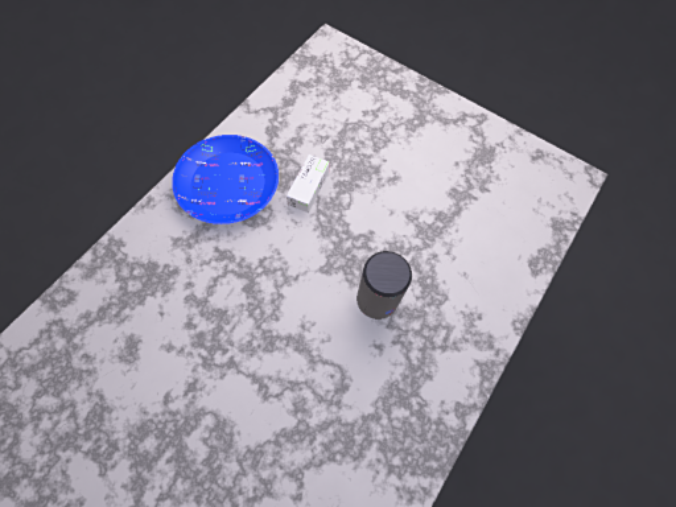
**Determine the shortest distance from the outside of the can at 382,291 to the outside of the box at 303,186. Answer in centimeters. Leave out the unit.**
15.8

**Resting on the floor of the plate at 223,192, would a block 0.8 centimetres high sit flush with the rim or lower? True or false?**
True.

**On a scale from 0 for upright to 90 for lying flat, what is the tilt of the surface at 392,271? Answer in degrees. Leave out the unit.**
90

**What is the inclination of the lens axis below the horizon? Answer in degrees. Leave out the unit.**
67

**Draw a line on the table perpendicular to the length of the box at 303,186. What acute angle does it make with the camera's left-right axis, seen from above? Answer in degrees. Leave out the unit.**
18

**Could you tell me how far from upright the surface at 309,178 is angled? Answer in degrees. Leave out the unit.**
90

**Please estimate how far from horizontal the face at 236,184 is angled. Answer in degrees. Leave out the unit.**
0

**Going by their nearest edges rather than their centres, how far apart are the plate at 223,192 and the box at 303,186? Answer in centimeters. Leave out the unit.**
2.2

